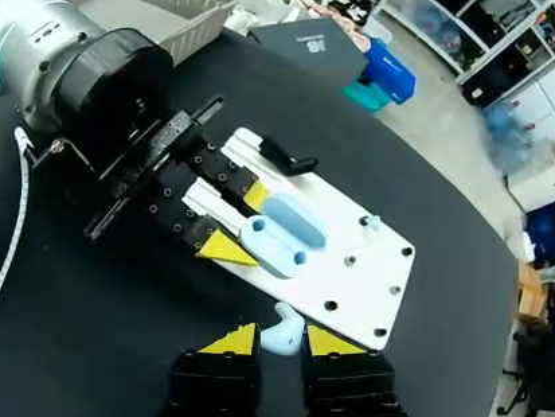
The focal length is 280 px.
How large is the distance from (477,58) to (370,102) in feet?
7.240

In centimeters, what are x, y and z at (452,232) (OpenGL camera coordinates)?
(30.9, -3.9, -43.2)

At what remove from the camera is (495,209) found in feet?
6.103

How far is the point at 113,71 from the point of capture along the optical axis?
9.9cm

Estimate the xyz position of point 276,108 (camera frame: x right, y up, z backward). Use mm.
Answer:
(-2, 145, -392)

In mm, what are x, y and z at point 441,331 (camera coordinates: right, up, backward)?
(253, -188, -355)

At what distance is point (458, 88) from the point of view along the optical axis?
2413mm

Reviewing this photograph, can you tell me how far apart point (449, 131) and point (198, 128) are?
7.856 feet

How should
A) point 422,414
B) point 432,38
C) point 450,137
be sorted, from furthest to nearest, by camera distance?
1. point 432,38
2. point 450,137
3. point 422,414

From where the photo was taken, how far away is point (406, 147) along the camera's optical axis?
0.463 metres

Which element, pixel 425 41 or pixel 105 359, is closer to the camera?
pixel 105 359

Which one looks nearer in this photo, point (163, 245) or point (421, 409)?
point (163, 245)

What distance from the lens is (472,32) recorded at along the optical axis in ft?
6.253

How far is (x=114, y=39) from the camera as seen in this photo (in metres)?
0.103

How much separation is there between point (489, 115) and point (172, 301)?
329.3 centimetres

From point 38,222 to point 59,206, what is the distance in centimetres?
3.4

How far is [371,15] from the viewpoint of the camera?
229.9 centimetres

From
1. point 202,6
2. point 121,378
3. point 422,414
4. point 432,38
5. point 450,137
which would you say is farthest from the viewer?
point 432,38

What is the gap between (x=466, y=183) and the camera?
5.928 ft

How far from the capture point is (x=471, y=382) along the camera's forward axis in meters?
0.343

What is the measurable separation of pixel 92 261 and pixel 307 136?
0.316 m

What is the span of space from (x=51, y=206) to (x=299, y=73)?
0.412m

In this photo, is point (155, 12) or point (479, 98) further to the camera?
point (479, 98)
